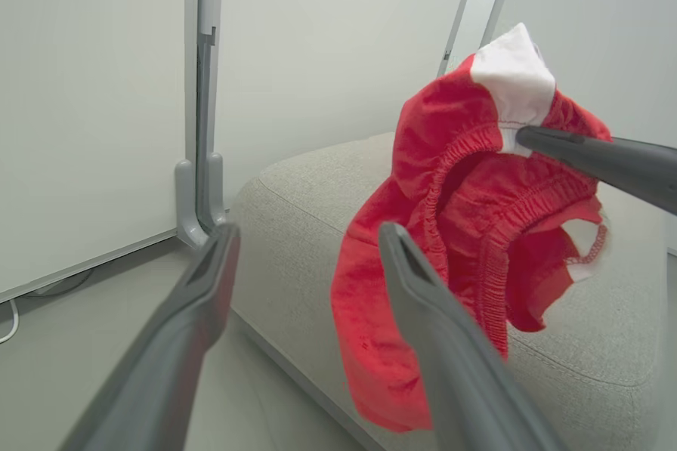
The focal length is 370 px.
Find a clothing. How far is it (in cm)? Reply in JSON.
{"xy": [496, 208], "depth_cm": 20.3}
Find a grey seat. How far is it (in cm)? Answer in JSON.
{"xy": [583, 363], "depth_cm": 32.0}
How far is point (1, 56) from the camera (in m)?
0.477
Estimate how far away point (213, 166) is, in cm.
84.4
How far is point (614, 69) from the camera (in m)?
1.118
